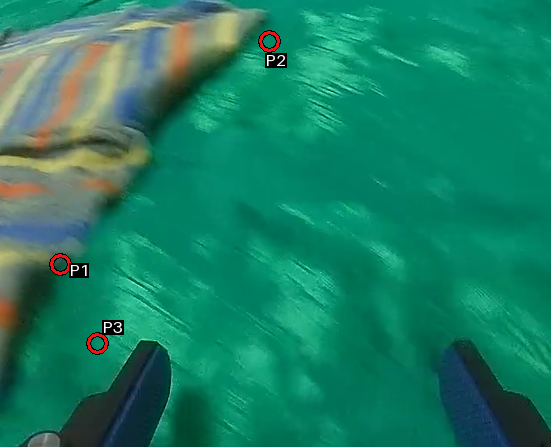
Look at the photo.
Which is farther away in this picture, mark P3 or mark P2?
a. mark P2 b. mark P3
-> a
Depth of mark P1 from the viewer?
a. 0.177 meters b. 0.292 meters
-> a
